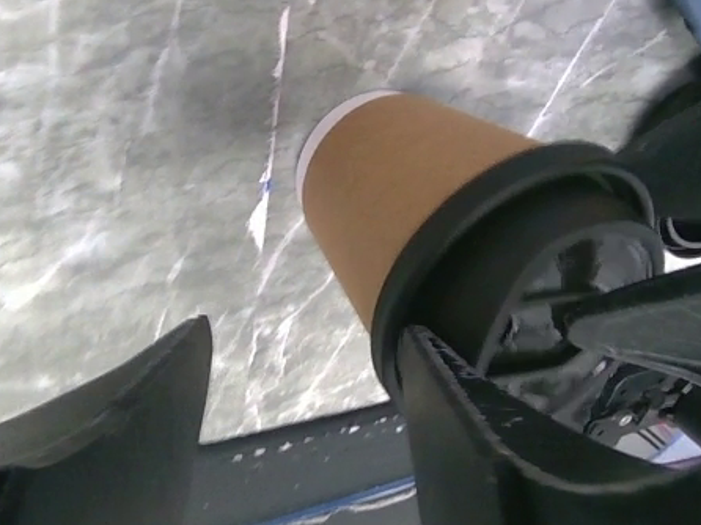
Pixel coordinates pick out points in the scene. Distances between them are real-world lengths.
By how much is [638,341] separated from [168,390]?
0.367 feet

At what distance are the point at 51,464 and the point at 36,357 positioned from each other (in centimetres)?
16.8

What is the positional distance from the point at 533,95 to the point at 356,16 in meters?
0.092

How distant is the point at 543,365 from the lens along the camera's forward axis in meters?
0.161

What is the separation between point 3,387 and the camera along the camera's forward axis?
0.710ft

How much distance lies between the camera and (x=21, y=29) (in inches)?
6.28

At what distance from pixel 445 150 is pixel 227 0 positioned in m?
0.080

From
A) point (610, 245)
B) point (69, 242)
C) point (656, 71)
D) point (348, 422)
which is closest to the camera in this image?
point (610, 245)

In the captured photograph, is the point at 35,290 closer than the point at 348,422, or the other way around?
the point at 35,290

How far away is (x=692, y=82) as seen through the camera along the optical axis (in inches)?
11.55

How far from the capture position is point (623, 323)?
150 millimetres

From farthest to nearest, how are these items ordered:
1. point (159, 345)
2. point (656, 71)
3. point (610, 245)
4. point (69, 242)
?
point (656, 71), point (69, 242), point (610, 245), point (159, 345)

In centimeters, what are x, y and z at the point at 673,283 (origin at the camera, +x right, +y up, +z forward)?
(7.4, -0.5, 14.2)

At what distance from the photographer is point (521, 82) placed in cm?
24.8

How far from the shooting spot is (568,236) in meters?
0.138

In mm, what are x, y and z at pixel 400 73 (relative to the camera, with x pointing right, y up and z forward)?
(18, 68, 220)

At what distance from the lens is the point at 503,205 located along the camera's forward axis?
0.469ft

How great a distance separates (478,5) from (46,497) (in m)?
0.209

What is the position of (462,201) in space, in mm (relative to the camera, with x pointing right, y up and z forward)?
(26, 14, 143)

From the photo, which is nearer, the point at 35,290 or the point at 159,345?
the point at 159,345

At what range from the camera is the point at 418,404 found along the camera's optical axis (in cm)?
13.0

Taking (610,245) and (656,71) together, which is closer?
(610,245)

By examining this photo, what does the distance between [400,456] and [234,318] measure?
16.0 centimetres
